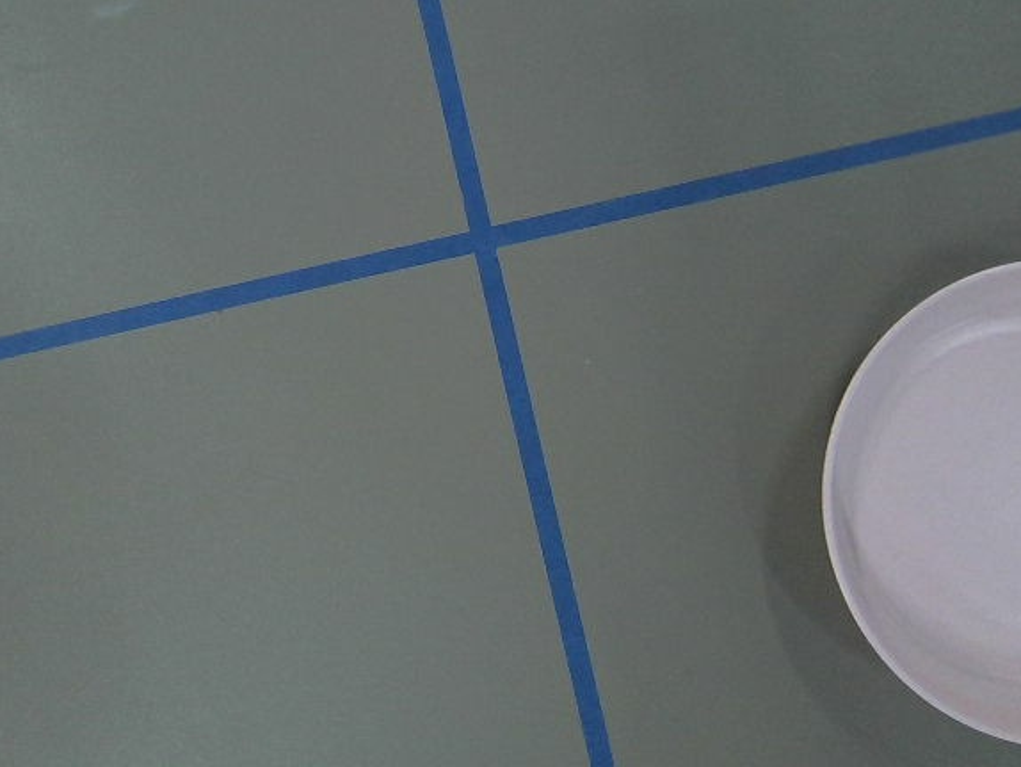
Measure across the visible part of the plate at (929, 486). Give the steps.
Actual size ≈ 16.6 cm
Edge pixels: (931, 298), (931, 702)
Size in pixels = 702 - 298 = 404 px
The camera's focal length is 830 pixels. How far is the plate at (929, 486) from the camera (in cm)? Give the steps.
Depth = focal length · actual size / size in pixels = 830 · 16.6 / 404 = 34.1 cm
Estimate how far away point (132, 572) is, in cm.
37.6
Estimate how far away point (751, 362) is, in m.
0.372
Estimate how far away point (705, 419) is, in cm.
37.2
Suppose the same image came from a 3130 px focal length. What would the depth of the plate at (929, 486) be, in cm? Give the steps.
Depth = focal length · actual size / size in pixels = 3130 · 16.6 / 404 = 128.6 cm
